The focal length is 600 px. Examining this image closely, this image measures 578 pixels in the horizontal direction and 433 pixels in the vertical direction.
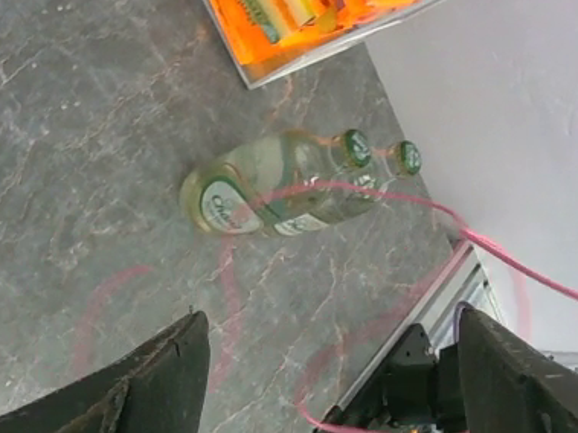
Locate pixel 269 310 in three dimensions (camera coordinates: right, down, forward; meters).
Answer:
(-0.017, 0.085, 0.543)

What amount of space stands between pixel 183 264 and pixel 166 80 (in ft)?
0.518

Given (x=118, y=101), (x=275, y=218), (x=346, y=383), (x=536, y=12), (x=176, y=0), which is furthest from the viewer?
(x=536, y=12)

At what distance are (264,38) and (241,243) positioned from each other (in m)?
0.187

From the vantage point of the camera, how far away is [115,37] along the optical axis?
49.3 cm

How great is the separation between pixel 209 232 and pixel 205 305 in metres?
0.060

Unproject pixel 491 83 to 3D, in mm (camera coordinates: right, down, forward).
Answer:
(253, -166, 734)

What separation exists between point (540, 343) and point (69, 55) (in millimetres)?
742

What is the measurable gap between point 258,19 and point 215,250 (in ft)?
0.689

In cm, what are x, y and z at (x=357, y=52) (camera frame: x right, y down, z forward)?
(8.6, -20.3, 75.0)

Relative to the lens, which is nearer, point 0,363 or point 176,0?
point 0,363

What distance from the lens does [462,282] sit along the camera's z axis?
815mm

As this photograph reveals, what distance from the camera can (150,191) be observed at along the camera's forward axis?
481 mm

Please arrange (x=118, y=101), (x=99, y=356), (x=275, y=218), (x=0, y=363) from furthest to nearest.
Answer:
(x=118, y=101) > (x=275, y=218) > (x=99, y=356) > (x=0, y=363)

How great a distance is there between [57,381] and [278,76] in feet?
1.210

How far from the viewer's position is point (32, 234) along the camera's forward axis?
0.408m

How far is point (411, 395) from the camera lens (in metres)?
0.589

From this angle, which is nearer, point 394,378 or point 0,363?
point 0,363

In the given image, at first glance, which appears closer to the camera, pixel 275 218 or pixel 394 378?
pixel 275 218

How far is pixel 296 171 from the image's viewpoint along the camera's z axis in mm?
422

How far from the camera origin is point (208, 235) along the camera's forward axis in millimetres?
513

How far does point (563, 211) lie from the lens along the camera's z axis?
758 millimetres

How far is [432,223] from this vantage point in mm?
792
